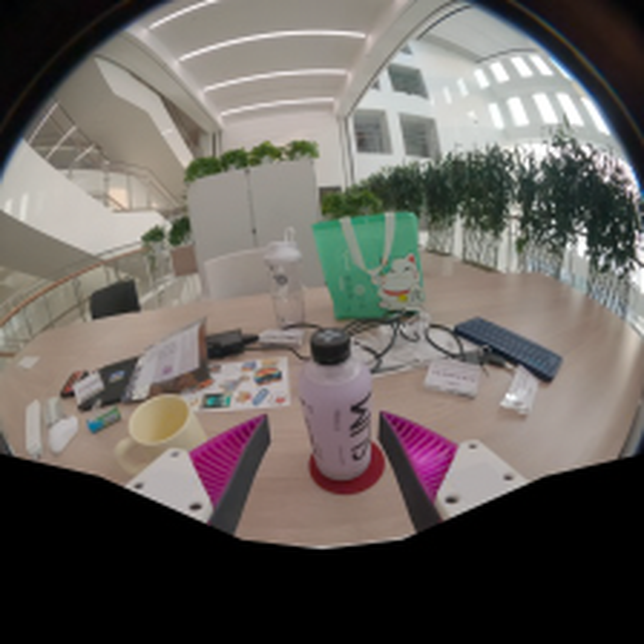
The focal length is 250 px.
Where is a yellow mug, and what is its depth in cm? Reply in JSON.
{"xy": [165, 421], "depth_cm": 26.5}
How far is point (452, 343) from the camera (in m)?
0.480
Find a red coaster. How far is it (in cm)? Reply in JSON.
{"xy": [372, 475], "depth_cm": 24.1}
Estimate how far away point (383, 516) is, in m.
0.189
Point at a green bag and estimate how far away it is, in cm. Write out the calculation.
Pixel: (369, 263)
Edge pixels: (325, 272), (419, 261)
Size in pixels = √((419 − 325)² + (272 − 261)²) = 95 px
Actual size ≈ 23.3 cm
Distance = focal length × actual size / size in pixels = 250 × 23.3 / 95 = 61.3 cm
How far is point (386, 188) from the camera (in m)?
4.013
